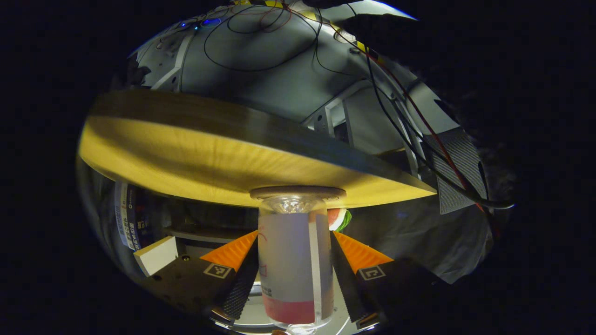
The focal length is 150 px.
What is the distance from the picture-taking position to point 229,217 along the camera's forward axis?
59.3 centimetres

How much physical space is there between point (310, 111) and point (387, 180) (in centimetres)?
80.7

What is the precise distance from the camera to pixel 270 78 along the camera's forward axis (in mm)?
510

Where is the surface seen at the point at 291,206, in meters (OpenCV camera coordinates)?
(-0.004, 0.029, 0.102)

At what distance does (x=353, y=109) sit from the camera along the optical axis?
622 millimetres

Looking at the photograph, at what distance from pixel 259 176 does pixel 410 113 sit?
0.56 m

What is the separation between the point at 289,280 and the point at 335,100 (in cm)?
81.1

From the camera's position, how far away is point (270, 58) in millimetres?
398

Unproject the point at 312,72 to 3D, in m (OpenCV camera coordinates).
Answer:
(0.064, -0.470, 0.502)

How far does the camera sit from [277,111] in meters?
0.76

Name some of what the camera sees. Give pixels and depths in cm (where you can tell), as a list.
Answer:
- wooden table [195, 158]
- frosted bottle [295, 267]: 8.2 cm
- round cork coaster [298, 191]: 9.8 cm

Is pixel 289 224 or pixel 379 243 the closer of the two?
pixel 289 224

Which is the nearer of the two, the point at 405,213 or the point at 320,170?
the point at 320,170

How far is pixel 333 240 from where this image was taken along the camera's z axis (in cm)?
12.4

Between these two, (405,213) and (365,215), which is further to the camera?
(365,215)

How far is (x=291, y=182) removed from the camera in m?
0.09

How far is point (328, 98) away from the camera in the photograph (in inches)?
27.17

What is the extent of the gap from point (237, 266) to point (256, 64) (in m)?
0.65
